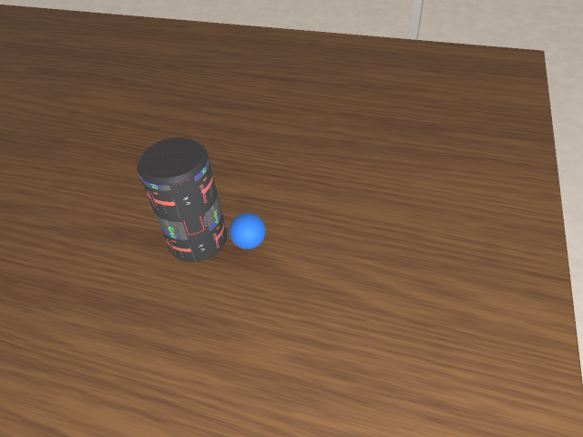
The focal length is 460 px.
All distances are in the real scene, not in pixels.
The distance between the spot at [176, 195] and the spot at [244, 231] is 8.8 cm.
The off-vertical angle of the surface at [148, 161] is 90°.
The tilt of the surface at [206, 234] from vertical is 0°.
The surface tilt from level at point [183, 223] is 90°.
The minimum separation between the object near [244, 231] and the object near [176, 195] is 0.6 cm.
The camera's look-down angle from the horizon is 48°.
